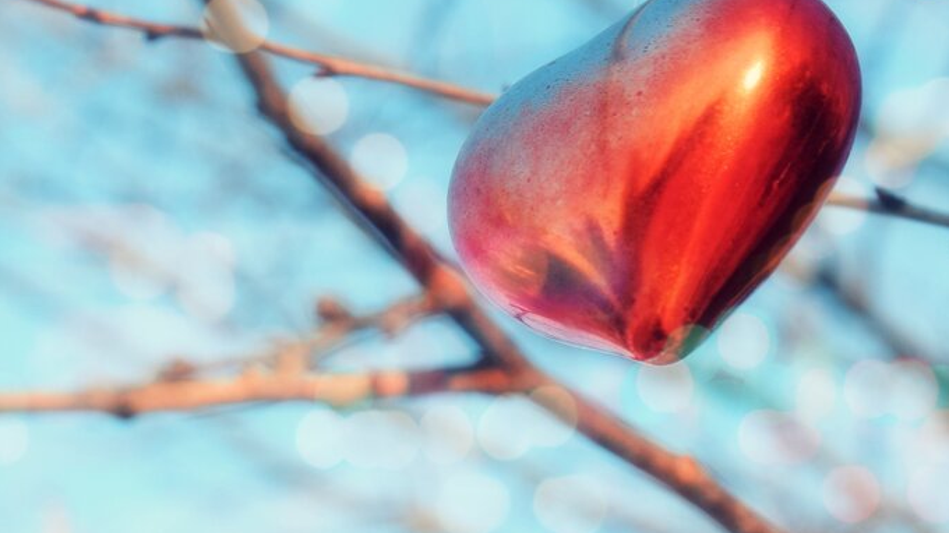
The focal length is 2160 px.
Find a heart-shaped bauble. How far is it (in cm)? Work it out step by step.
Location: (658, 165)
Endpoints: (493, 300), (836, 21)
Apparent size = sqrt((836 - 493)^2 + (300 - 21)^2) = 442 px
True size: about 6.5 cm
Depth = focal length * true size / apparent size = 2160 * 6.5 / 442 = 31.8 cm
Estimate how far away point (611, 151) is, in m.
0.314
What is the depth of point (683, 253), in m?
0.317
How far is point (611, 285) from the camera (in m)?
0.318
